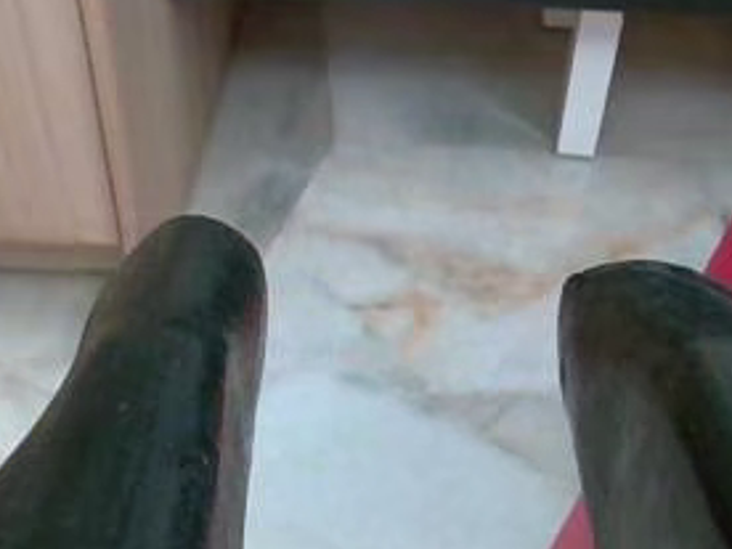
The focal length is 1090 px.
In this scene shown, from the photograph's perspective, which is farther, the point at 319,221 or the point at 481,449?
the point at 319,221

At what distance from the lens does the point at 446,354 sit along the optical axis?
857 millimetres

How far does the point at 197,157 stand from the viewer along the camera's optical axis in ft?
3.22

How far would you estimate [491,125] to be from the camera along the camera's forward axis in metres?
1.07

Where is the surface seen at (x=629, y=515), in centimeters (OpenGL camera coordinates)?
(2.0, -1.9, -8.4)

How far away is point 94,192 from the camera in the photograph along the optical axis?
2.530 feet

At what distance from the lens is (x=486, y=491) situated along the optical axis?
2.521 ft

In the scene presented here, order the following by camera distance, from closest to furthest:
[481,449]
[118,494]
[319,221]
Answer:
1. [118,494]
2. [481,449]
3. [319,221]

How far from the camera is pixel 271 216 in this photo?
0.96 m

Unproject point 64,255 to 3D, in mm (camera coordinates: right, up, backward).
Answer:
(-237, 14, -839)

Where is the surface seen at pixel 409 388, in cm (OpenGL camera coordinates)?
(3.3, -8.8, -83.2)

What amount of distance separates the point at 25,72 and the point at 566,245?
0.48m

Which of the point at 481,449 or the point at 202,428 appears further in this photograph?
the point at 481,449

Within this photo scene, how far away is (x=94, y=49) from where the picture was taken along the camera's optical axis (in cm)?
68.9

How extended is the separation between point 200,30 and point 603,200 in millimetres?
399

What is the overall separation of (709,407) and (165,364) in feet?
0.12

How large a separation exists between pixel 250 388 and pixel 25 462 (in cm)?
2.7

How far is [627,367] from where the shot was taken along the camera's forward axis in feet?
0.27

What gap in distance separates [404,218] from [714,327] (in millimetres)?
885

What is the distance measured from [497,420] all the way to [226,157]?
381 mm

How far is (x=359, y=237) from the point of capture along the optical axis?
947 millimetres

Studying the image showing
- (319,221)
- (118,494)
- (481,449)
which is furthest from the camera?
(319,221)
